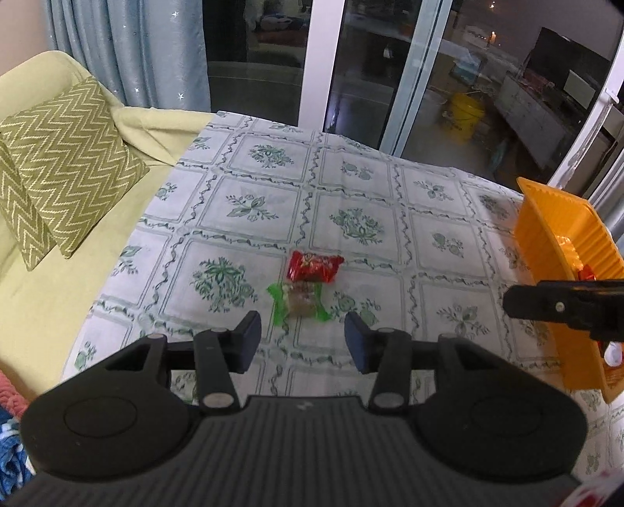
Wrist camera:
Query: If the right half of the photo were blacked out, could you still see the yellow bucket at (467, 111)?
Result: no
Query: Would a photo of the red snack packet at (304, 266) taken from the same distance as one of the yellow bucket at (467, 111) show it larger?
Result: no
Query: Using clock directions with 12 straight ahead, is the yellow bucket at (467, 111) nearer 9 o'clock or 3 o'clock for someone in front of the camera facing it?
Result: 9 o'clock
